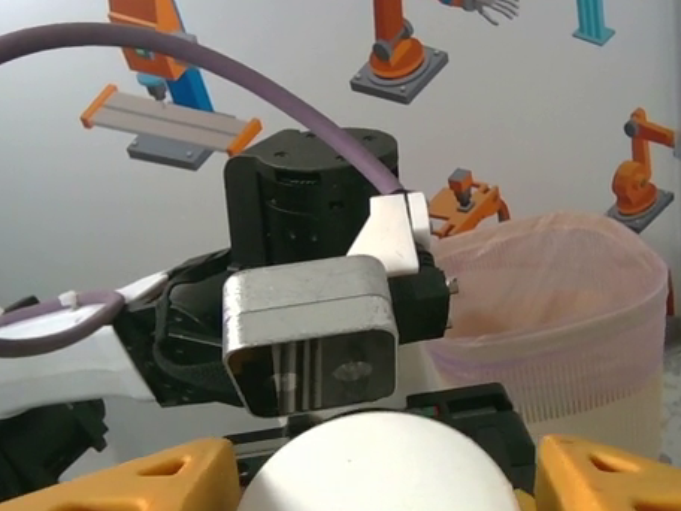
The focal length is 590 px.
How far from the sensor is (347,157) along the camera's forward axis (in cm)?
21.5

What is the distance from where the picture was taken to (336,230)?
22.6cm

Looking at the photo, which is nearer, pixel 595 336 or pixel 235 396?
pixel 235 396

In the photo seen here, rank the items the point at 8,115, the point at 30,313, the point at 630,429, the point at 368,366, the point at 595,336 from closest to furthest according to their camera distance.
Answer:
the point at 368,366 → the point at 30,313 → the point at 595,336 → the point at 630,429 → the point at 8,115

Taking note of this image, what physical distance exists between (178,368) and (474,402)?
14.6cm

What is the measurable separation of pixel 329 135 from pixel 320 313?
0.323ft

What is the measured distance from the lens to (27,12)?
60.9 cm

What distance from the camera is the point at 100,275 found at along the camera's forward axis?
71.5cm

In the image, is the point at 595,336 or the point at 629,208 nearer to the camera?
the point at 595,336

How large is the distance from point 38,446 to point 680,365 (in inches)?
32.08

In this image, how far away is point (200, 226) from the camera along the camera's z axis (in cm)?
71.6

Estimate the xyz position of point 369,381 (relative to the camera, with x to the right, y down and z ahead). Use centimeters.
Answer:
(0.7, 3.1, 14.3)

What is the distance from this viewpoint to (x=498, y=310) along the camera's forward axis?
753mm

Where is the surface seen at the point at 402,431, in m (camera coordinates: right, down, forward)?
(0.009, 0.025, 0.084)

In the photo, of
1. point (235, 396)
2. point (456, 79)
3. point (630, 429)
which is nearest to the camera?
point (235, 396)

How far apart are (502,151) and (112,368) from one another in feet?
1.953

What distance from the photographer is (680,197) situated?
844mm

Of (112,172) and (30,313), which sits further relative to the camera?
(112,172)

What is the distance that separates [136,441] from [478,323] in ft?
1.560

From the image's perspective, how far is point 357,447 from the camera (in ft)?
0.270

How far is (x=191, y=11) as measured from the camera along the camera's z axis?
0.638 m

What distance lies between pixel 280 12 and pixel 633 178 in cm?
54.0

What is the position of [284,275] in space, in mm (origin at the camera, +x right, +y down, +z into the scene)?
(-13, 5, 145)
